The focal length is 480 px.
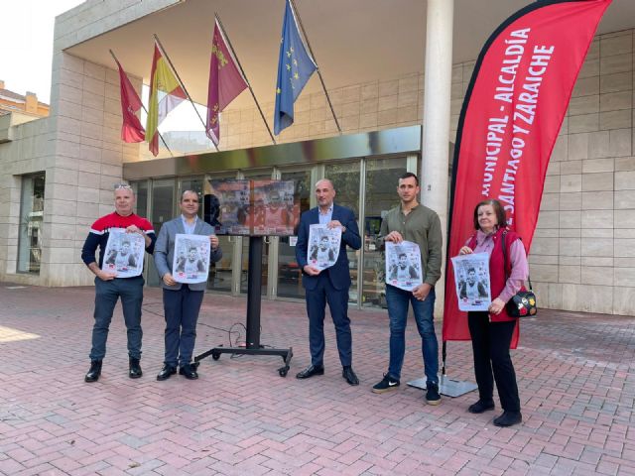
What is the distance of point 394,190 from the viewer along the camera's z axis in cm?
1010

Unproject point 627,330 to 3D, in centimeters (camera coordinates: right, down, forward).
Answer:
(547, 164, 842)

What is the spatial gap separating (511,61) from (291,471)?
3803mm

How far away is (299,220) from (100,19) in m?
11.4

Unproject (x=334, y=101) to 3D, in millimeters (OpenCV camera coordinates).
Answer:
(560, -4404, 15398)

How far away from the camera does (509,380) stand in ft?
12.2

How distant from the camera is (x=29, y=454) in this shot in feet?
9.93

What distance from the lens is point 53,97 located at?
46.3ft

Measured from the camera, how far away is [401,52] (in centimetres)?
1271

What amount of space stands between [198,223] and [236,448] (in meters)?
2.49

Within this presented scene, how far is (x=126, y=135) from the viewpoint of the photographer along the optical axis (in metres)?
13.9

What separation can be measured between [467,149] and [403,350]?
1.99m

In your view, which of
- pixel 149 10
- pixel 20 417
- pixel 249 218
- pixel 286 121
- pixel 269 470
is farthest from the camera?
pixel 149 10

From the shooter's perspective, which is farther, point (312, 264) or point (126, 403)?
point (312, 264)

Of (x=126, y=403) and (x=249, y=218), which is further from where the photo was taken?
(x=249, y=218)

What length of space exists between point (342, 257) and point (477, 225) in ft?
4.61

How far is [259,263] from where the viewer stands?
5645 millimetres

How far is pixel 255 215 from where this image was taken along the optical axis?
537 cm

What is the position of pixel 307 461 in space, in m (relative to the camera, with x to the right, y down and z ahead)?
(-0.07, 1.41, 3.01)

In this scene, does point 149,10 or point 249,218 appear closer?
point 249,218

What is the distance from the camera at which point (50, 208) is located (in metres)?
13.9

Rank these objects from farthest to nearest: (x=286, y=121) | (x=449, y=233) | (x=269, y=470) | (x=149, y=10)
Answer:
(x=149, y=10)
(x=286, y=121)
(x=449, y=233)
(x=269, y=470)

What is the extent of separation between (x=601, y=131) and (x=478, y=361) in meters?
9.39
